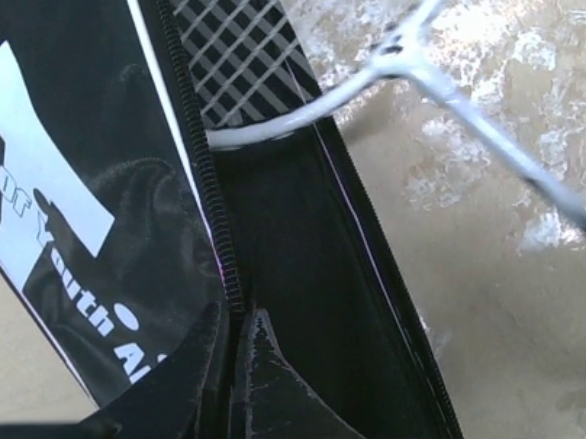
Query: The spot at pixel x=276, y=270 is how far from the spot at pixel x=283, y=268? Give it in millimetres.
Result: 3 mm
Query: The spot at pixel x=367, y=229 is how far from the spot at pixel x=419, y=113? Give it in millimetres.
Result: 59 mm
Query: The spot at pixel x=372, y=9 is how far from the spot at pixel x=90, y=120? Give it in millimetres.
Result: 147 mm
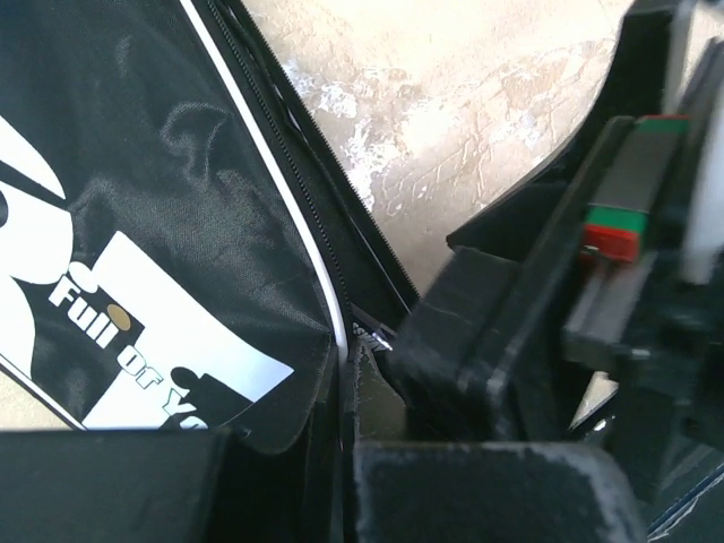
Query: The spot at pixel x=448, y=239 is how far from the spot at pixel x=231, y=379? Give it in millimetres.
Result: 107 mm
Query: The spot at pixel x=278, y=324 is how far from the spot at pixel x=146, y=247? Give it in millimetres.
Result: 60 mm
Query: The spot at pixel x=139, y=358 is how far from the spot at pixel x=594, y=171? Give it in millimetres.
Result: 174 mm
